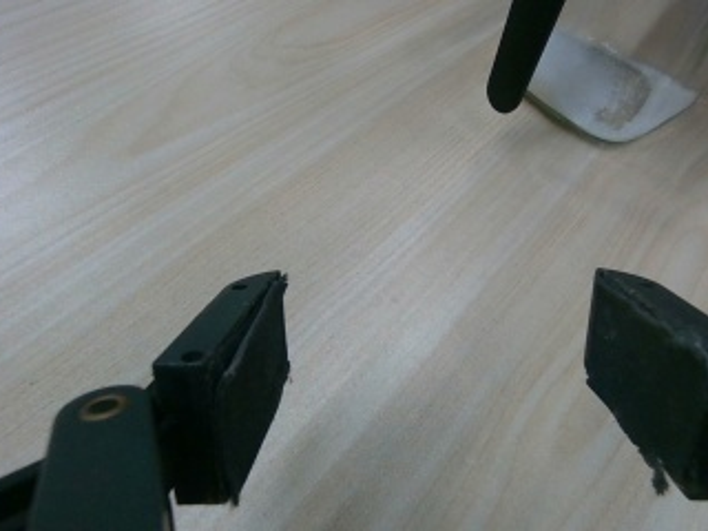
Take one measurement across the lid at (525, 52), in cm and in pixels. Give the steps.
True size: about 1.4 cm
Edges: (501, 42), (539, 59)
Apparent size = sqrt((539 - 501)^2 + (59 - 42)^2) = 42 px
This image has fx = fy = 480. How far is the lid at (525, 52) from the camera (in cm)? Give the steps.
Distance = focal length * true size / apparent size = 480 * 1.4 / 42 = 16.0 cm
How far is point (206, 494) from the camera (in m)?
0.068
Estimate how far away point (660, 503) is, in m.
0.122
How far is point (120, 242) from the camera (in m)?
0.156
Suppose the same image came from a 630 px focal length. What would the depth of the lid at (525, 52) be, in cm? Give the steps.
Distance = focal length * true size / apparent size = 630 * 1.4 / 42 = 21.0 cm
